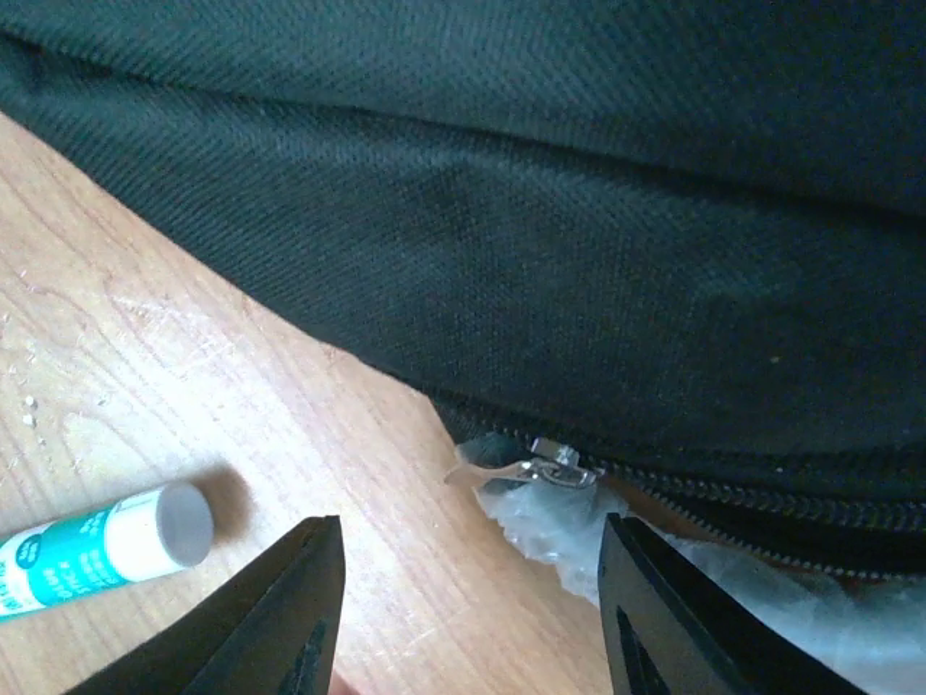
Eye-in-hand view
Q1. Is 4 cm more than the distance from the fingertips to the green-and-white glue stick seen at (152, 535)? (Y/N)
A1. N.

